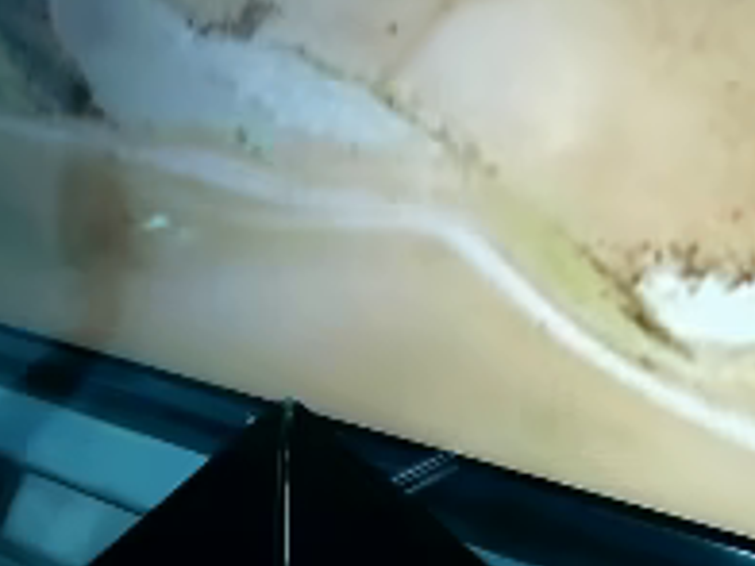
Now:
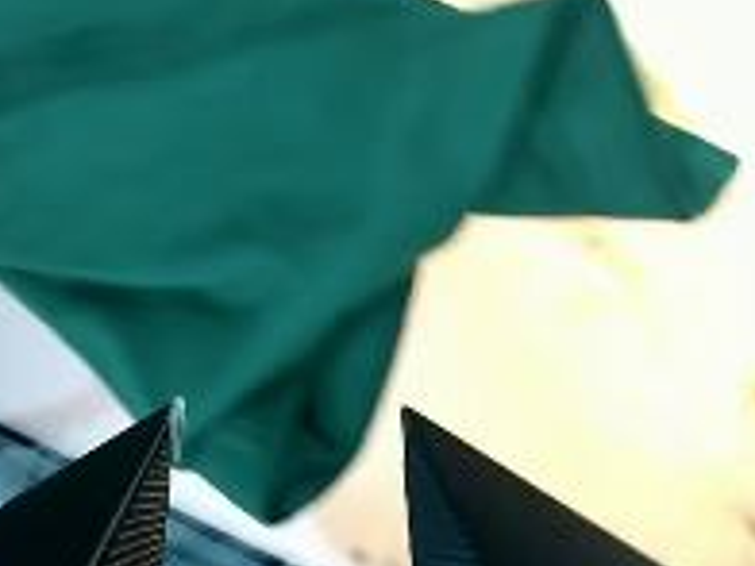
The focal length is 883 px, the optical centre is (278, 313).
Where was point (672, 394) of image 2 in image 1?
out of view
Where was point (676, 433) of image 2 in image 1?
out of view
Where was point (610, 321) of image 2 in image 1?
out of view
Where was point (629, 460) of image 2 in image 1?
out of view
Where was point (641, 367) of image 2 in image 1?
out of view
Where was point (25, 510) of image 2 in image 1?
on the gripper
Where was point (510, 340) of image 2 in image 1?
out of view
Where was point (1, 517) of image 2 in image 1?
on the gripper
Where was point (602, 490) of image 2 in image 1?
out of view
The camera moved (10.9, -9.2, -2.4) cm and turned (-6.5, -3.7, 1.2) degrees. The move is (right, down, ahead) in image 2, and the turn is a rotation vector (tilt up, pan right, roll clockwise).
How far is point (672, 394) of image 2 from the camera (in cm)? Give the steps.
Same point in image 1: out of view, so can't triangulate
Estimated depth ≈ 28.0 cm
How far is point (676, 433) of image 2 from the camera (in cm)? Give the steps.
Same point in image 1: out of view, so can't triangulate
Estimated depth ≈ 28.2 cm
